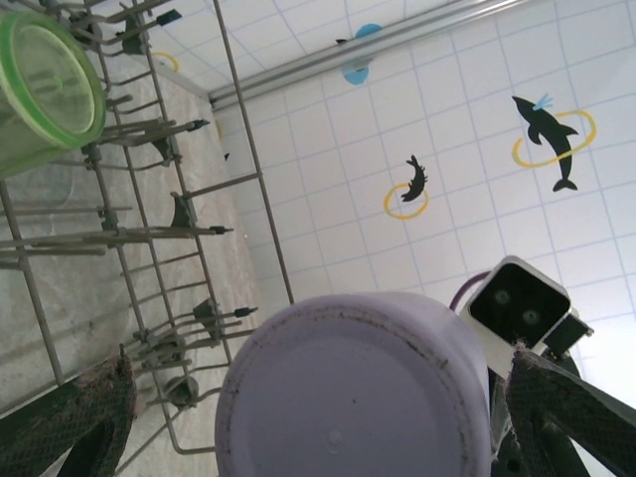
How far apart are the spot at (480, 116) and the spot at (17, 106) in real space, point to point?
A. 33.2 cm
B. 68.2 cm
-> B
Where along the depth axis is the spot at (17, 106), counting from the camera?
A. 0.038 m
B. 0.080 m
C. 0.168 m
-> C
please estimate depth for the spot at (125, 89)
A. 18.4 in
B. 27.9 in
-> A
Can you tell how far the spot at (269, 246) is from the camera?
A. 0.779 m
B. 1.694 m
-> A
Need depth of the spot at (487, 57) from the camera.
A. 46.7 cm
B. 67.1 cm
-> B
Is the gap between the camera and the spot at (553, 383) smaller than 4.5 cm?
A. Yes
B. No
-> B
